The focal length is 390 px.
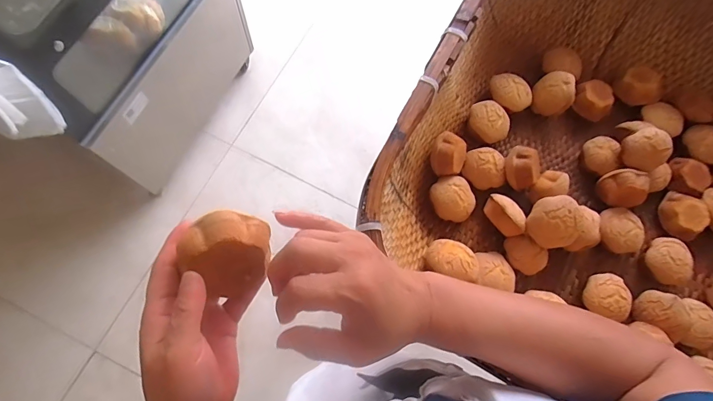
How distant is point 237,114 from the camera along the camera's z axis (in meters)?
1.366

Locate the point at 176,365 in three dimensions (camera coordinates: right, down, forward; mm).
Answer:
(-115, 105, 249)

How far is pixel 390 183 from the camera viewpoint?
0.566 metres

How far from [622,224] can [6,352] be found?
170.1 centimetres

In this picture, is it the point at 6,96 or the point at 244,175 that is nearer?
the point at 6,96

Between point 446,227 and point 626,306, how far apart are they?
0.882ft

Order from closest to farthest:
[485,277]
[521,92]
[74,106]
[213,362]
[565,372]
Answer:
[213,362], [565,372], [485,277], [521,92], [74,106]

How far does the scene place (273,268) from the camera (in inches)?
10.34

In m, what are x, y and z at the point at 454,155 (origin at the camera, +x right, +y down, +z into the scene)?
(0.149, -0.068, 0.593)

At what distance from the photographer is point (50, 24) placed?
69.7 cm

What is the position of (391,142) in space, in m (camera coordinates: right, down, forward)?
(0.041, -0.069, 0.465)

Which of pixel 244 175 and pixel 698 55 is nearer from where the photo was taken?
pixel 698 55

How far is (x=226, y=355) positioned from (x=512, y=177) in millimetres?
481

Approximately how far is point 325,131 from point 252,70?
34.1 centimetres

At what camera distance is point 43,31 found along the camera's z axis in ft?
2.265

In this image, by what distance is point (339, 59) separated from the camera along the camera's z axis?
4.714ft

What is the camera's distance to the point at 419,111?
1.593ft

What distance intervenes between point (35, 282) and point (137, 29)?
2.875ft

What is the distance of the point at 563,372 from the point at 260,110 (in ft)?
4.187

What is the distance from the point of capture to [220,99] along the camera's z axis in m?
1.351

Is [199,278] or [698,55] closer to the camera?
[199,278]

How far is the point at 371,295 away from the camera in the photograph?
9.78 inches

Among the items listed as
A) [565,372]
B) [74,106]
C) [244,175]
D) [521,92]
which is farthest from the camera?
[244,175]
